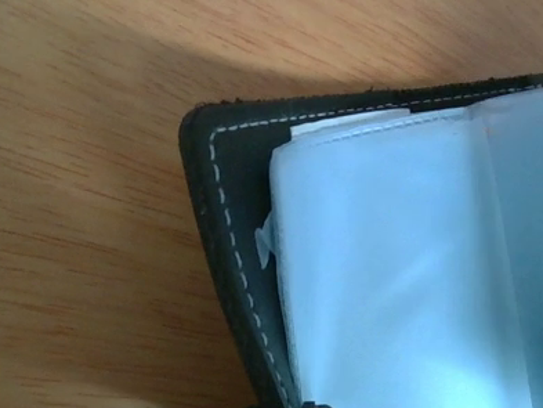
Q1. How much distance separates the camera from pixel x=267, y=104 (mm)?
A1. Roughly 86 mm.

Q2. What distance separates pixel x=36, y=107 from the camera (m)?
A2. Roughly 0.083 m.

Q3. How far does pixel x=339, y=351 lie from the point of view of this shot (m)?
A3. About 0.091 m from the camera.

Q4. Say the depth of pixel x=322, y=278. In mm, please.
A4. 90 mm.

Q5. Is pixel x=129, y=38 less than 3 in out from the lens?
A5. No

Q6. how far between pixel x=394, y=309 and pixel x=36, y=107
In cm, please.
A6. Best guess: 6.9 cm.

